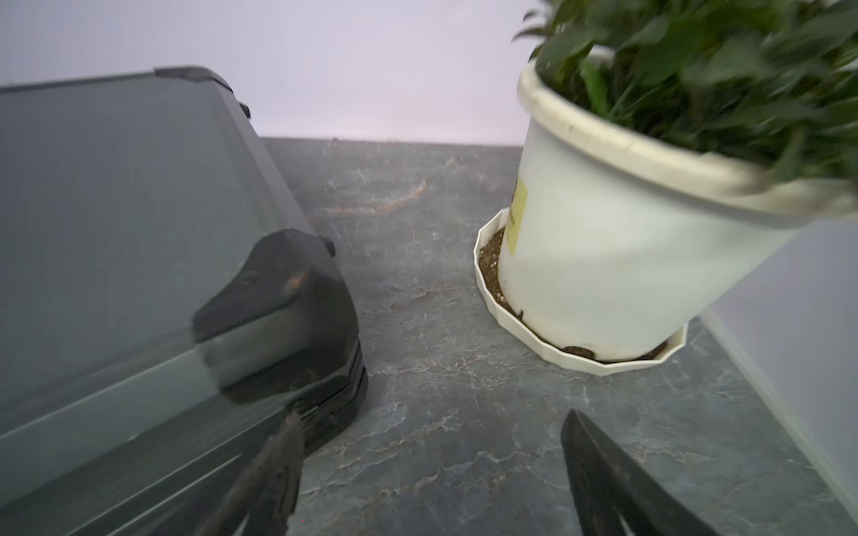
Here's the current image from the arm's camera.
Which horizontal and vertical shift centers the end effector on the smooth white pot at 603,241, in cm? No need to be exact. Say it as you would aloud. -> Right: eight centimetres / up: three centimetres
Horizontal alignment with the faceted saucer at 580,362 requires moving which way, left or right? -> Right
